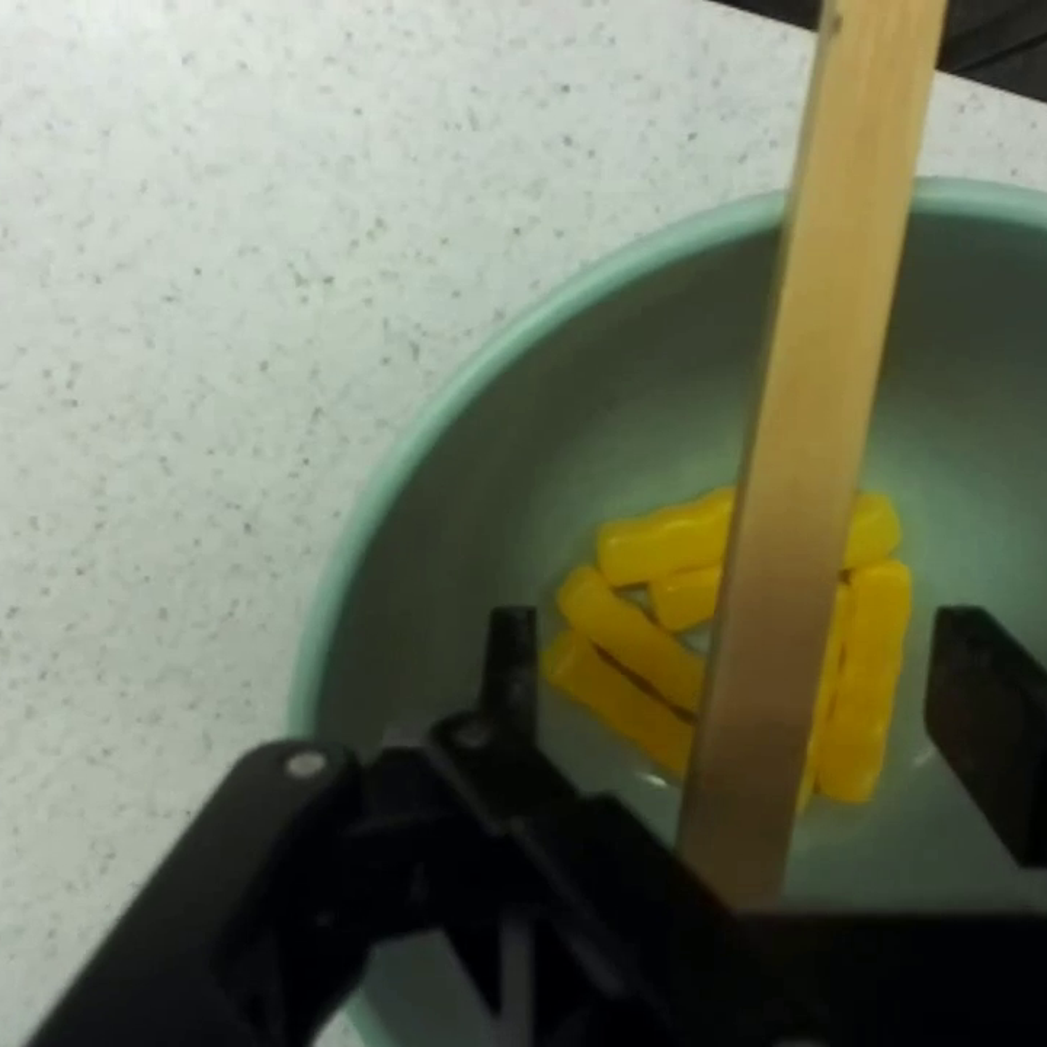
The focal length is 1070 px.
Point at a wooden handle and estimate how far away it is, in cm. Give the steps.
Location: (790, 562)
Endpoints: (751, 437), (861, 457)
Span in the image = √((861 - 751)² + (457 - 437)²) = 112 px
Physical span ≈ 1.4 cm
Distance = focal length · physical span / span in the image = 1070 · 1.4 / 112 = 13.4 cm
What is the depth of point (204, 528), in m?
0.225
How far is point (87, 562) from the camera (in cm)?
22.4
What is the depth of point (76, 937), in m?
0.245
